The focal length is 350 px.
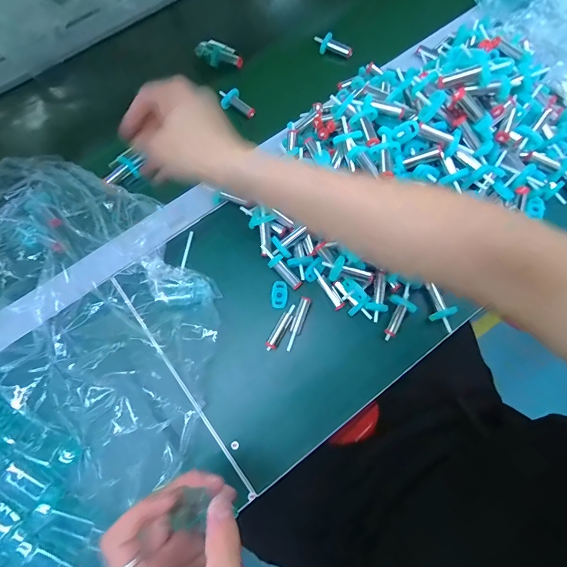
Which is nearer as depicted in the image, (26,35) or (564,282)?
(564,282)

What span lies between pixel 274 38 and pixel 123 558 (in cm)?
94.8

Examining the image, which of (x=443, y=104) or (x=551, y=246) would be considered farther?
(x=443, y=104)

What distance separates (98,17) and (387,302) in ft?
1.910

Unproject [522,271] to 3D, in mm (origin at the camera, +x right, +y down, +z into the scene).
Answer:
(168, -8, 245)

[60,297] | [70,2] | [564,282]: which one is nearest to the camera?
[564,282]

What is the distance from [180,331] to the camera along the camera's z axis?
1.187 feet

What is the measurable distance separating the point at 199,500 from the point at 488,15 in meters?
0.696

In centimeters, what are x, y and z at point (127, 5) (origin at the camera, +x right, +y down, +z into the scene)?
(-22.8, -40.6, 50.9)

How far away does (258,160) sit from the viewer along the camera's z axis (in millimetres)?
295

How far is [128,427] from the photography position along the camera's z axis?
344mm

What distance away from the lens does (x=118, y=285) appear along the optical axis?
40.3 centimetres

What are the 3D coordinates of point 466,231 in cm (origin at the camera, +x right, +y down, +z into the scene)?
(13.6, -3.9, 25.9)

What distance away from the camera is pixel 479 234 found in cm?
25.5

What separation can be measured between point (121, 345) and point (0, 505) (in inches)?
7.74

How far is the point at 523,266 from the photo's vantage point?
0.799ft

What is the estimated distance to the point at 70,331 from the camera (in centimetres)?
37.8

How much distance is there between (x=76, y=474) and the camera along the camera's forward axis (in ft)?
1.162

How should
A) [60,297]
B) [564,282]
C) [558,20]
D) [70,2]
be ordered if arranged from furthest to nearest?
[70,2] > [558,20] > [60,297] > [564,282]

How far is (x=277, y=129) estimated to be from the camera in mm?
977

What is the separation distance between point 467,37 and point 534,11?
0.109 m

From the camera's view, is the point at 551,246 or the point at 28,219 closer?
the point at 551,246

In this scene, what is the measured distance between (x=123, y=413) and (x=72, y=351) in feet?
0.299
